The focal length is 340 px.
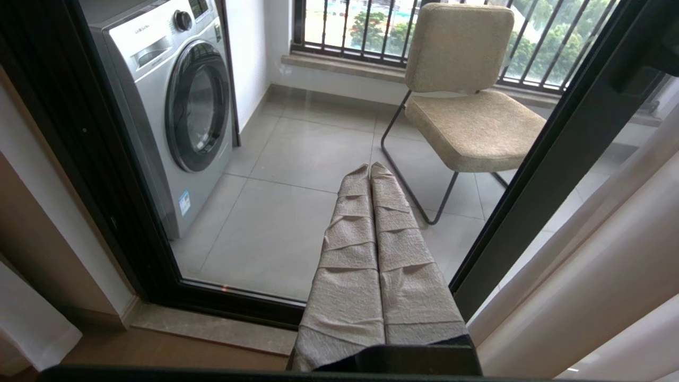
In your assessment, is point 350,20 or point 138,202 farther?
point 350,20

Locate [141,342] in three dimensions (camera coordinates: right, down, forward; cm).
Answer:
(-53.5, 40.6, 90.3)

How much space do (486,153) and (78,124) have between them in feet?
2.907

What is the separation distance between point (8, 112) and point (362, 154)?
35.84 inches

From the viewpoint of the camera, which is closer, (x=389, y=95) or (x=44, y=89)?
(x=44, y=89)

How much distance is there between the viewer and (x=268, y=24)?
124.4 cm

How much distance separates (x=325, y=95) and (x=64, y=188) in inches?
36.61

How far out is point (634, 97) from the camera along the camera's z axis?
0.344 meters

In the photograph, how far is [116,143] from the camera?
2.087 ft

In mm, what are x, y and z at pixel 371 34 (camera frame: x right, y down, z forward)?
(113, -585, 1262)

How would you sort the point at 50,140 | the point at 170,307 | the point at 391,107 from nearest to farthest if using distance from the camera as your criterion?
the point at 50,140
the point at 170,307
the point at 391,107

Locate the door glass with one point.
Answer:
(276, 223)

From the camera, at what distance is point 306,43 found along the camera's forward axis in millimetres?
1309

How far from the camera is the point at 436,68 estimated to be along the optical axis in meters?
1.052

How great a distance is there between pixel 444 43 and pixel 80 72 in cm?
91.4

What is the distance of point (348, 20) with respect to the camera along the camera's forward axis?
4.077 feet

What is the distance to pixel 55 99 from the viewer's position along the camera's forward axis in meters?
0.563

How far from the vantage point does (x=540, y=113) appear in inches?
46.26
